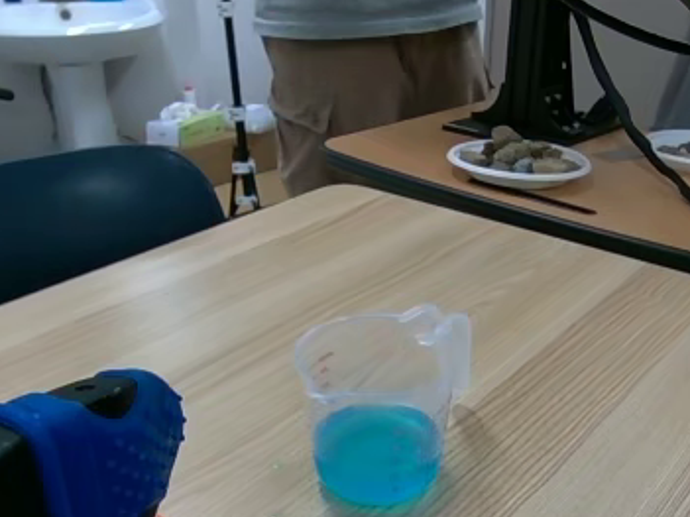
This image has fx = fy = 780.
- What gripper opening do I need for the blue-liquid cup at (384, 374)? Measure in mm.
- 79 mm.
